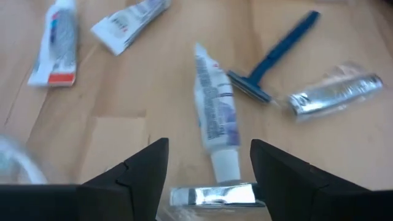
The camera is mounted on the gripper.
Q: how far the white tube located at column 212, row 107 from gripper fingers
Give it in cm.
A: Roughly 3.4 cm.
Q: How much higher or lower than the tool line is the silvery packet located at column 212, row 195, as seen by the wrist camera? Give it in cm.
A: Down 3.5 cm.
